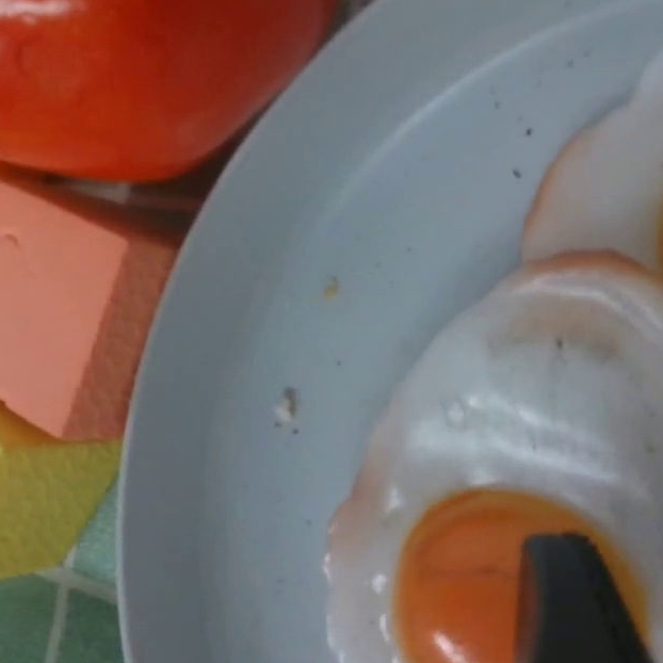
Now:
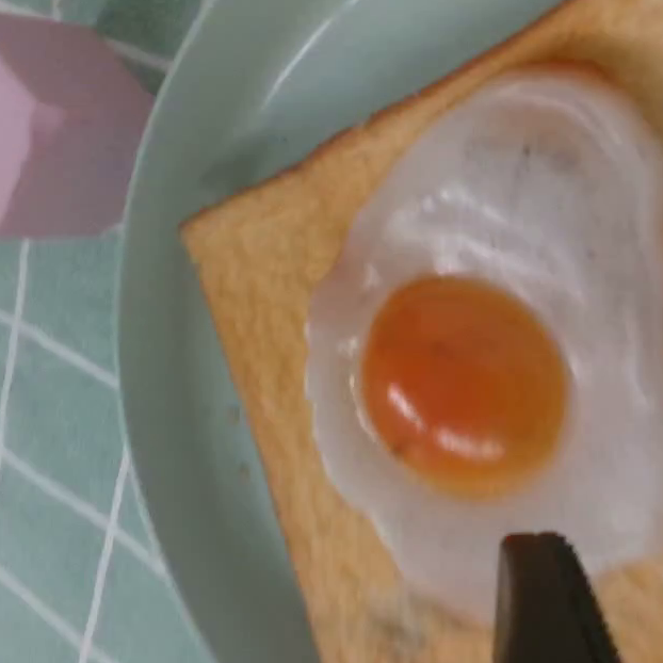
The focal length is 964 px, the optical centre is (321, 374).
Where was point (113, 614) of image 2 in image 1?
out of view
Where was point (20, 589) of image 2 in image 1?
out of view
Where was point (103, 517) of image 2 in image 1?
out of view
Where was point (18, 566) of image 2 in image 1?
out of view
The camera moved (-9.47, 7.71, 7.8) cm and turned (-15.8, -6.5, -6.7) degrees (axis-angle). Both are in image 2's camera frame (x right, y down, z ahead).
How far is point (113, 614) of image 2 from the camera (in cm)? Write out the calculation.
Same point in image 1: out of view, so can't triangulate
Estimated depth ≈ 27.2 cm
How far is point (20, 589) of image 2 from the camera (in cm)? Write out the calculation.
Same point in image 1: out of view, so can't triangulate
Estimated depth ≈ 29.7 cm
